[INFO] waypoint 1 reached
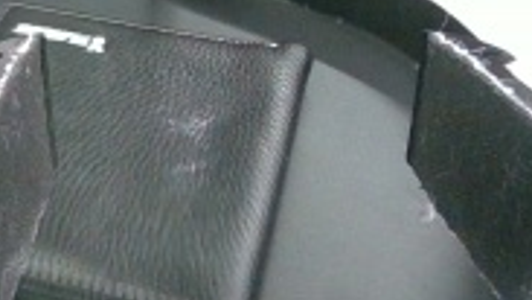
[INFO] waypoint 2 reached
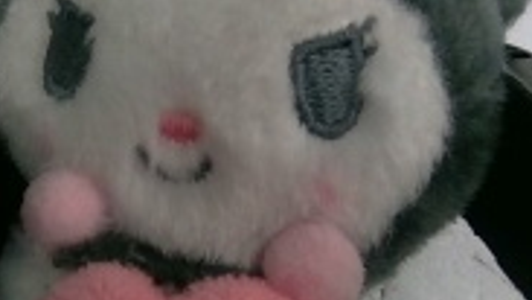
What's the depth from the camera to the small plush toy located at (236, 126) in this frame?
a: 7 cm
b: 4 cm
a: 7 cm
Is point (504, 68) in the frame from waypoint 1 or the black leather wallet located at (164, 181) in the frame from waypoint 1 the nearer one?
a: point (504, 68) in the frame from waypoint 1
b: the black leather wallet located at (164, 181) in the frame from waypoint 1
a: point (504, 68) in the frame from waypoint 1
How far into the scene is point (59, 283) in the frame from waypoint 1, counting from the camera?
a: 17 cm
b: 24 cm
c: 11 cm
a: 17 cm
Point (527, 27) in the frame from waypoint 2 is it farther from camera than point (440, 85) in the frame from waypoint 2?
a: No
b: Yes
b: Yes
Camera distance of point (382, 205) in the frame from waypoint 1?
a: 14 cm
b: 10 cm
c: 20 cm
c: 20 cm
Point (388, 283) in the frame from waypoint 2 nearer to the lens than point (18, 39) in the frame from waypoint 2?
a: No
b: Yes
a: No
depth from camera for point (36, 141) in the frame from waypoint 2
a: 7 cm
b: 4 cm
a: 7 cm
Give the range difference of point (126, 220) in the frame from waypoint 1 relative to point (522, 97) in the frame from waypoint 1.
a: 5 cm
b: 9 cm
b: 9 cm
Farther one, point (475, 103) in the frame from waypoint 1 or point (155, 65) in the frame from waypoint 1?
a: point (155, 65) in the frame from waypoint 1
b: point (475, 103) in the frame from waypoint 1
a: point (155, 65) in the frame from waypoint 1
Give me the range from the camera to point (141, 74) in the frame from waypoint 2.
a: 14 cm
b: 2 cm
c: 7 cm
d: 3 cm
c: 7 cm
